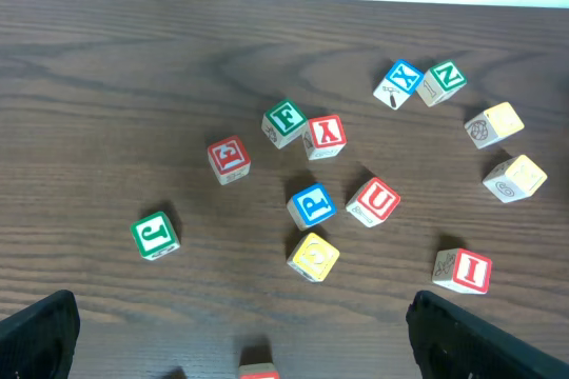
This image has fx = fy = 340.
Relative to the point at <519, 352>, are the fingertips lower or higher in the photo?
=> Higher
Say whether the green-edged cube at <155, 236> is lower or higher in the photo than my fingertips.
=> Higher
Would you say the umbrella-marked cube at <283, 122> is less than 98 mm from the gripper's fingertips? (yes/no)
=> No
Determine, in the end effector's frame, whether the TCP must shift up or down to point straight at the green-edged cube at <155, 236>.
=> Down
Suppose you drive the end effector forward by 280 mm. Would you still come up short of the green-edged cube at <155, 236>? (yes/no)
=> No
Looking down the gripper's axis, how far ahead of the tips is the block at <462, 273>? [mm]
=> ~154 mm
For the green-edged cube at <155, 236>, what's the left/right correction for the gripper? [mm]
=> 69 mm left
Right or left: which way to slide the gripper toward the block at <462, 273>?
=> Right
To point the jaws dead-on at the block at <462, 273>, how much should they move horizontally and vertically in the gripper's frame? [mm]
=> 186 mm right and 116 mm down
